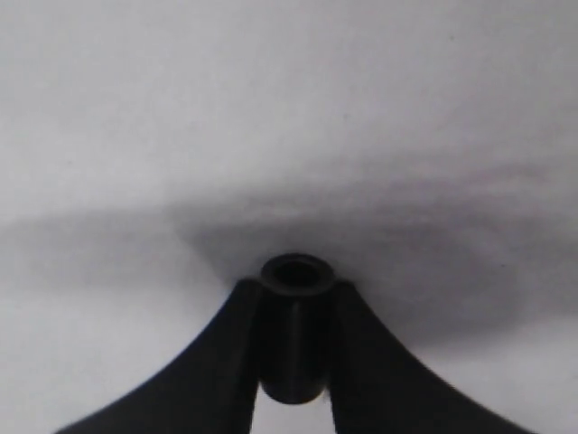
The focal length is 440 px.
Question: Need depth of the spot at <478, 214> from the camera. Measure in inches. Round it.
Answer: About 4 inches.

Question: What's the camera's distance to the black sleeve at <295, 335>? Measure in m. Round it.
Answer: About 0.10 metres.

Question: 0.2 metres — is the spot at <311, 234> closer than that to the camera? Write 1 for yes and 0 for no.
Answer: 1

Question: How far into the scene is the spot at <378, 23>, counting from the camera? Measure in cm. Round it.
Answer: About 9 centimetres.

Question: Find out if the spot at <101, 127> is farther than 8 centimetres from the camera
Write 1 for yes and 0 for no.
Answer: 1

